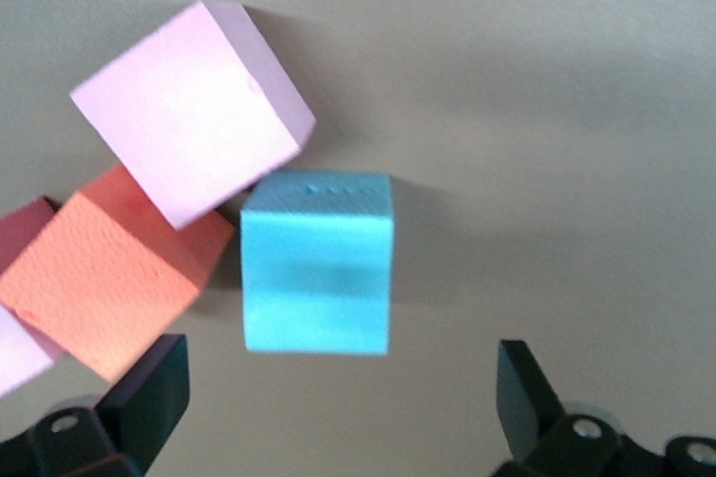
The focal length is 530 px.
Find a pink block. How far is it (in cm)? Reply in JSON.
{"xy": [192, 110], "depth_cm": 19.0}
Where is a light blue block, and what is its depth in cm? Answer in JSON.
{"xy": [317, 264], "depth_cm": 20.8}
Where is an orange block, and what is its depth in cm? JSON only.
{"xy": [106, 268], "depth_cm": 20.5}
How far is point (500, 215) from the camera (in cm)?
26.7
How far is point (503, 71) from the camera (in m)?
0.247
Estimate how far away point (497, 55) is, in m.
0.245
